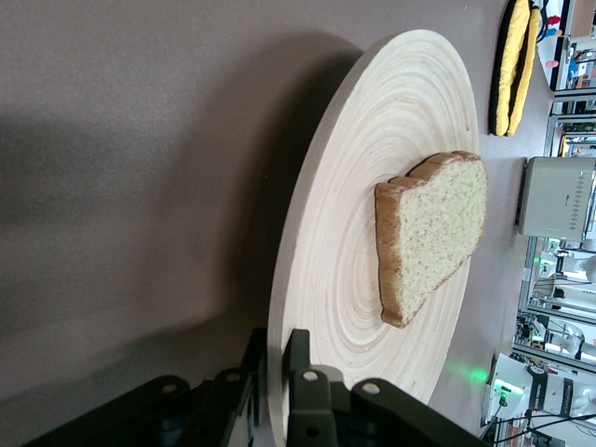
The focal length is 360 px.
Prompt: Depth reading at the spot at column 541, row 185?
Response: ~108.2 centimeters

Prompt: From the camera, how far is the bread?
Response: ~28.5 centimeters

